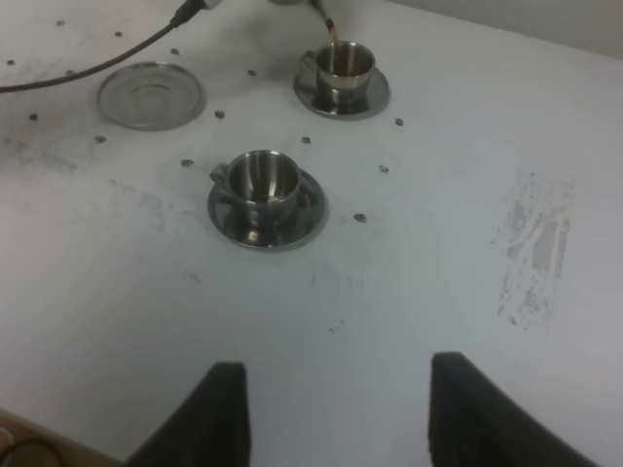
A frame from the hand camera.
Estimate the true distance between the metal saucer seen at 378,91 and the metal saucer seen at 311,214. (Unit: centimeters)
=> Around 17.9 centimeters, point to point.
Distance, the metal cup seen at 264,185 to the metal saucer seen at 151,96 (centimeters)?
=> Best guess: 17.5 centimeters.
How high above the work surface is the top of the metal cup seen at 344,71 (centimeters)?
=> Its top is 4.1 centimeters up.
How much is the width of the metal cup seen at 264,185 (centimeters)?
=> I'd estimate 5.9 centimeters.
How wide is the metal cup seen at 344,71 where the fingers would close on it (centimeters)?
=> Best guess: 6.1 centimeters.
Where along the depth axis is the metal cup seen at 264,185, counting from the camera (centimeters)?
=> About 46.8 centimeters from the camera.
